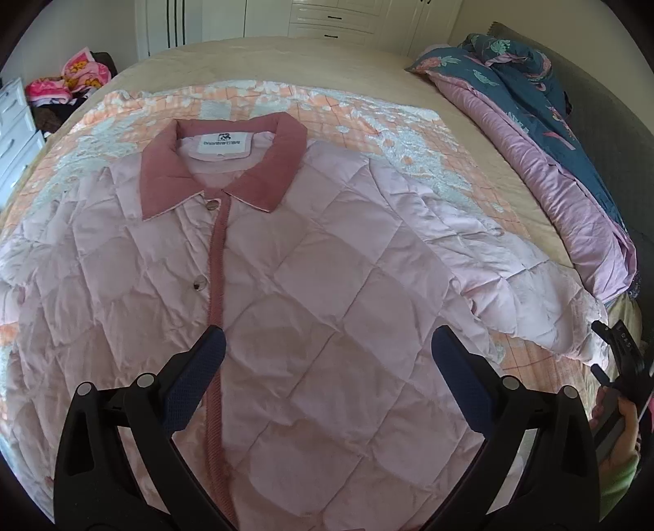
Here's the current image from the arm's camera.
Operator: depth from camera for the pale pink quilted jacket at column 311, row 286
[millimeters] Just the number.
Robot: 213
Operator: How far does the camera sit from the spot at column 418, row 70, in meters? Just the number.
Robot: 0.818
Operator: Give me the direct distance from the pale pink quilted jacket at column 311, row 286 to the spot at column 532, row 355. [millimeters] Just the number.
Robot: 289
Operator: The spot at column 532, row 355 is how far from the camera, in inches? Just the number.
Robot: 8.7
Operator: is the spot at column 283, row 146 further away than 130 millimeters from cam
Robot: Yes
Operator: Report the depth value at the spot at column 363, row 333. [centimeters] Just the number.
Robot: 19.5
